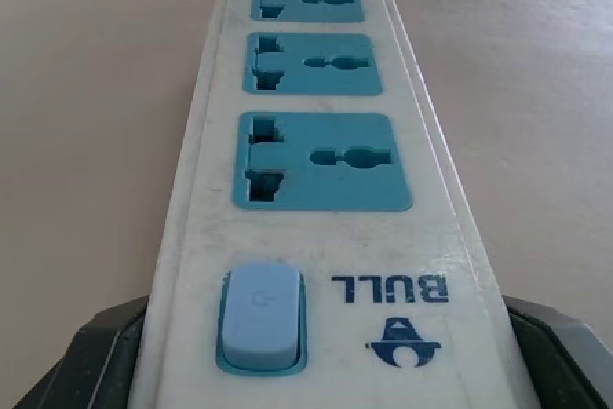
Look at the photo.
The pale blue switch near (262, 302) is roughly 1.1 cm across.
